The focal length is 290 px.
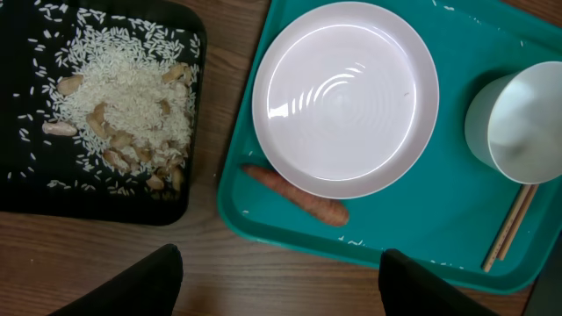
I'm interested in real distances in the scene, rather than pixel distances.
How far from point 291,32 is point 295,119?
8.1 centimetres

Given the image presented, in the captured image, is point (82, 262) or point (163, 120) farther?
point (82, 262)

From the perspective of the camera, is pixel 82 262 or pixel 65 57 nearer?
pixel 65 57

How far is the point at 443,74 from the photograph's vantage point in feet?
0.983

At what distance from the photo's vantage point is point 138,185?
280 mm

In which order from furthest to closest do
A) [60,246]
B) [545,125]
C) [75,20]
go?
[545,125]
[60,246]
[75,20]

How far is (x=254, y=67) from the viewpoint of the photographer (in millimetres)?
263

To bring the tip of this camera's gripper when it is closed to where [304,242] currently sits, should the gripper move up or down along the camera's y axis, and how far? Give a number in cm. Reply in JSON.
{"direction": "down", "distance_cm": 5.7}

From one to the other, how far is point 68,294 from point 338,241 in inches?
11.59

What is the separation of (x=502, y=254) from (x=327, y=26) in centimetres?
34.9

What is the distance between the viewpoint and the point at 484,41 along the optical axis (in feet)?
0.979

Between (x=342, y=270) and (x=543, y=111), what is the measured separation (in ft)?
0.930

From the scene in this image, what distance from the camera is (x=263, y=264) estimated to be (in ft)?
1.053

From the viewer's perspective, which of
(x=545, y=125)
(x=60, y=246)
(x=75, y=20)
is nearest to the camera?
(x=75, y=20)

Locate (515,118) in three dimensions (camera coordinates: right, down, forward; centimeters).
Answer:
(26.1, -4.6, 31.6)

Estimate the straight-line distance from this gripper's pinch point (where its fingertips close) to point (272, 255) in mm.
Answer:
237

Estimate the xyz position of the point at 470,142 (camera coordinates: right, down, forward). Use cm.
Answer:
(20.5, -1.8, 30.7)

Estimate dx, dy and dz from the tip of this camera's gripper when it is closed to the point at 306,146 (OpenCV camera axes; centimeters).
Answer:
(2.6, -4.7, 19.8)

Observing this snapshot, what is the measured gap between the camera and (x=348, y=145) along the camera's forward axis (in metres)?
0.299

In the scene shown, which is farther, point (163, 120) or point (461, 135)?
point (461, 135)

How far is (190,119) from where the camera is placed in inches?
10.65

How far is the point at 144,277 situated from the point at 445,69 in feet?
1.094

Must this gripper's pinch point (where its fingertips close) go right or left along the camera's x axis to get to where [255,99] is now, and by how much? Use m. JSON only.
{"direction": "left", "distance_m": 0.023}

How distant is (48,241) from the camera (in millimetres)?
284

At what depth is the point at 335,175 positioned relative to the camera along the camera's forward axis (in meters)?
0.303

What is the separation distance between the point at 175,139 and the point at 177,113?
0.079 ft

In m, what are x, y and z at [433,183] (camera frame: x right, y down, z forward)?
(0.174, 0.027, 0.325)
